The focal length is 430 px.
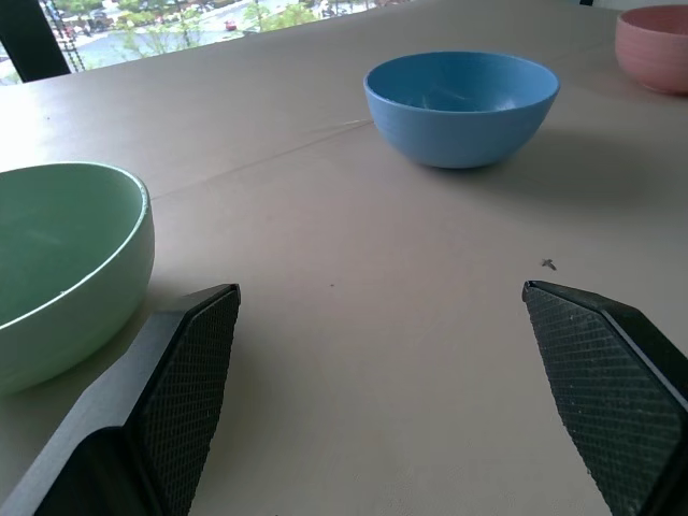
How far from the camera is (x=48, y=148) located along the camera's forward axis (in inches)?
16.87

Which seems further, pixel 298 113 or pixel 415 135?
pixel 298 113

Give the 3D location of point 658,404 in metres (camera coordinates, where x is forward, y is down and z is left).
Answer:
(0.061, 0.021, -0.046)

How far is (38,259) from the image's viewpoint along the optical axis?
9.46 inches

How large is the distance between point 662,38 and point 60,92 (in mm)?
699

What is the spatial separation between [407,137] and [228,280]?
16.0cm

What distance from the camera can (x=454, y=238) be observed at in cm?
26.4

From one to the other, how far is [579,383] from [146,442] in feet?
0.249

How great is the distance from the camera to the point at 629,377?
0.220 feet

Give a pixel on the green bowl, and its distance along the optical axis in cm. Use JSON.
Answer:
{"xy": [63, 258], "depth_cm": 24.8}

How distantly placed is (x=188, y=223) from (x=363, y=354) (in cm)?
17.3

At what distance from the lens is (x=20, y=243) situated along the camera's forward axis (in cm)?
23.7

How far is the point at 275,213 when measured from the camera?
303 millimetres

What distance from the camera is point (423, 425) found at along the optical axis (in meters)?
0.172

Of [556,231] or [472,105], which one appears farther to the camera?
[472,105]

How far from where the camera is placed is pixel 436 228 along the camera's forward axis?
27.3cm

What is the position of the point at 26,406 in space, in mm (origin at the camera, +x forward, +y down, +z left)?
(188, 67, 142)

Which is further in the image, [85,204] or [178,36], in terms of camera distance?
[178,36]
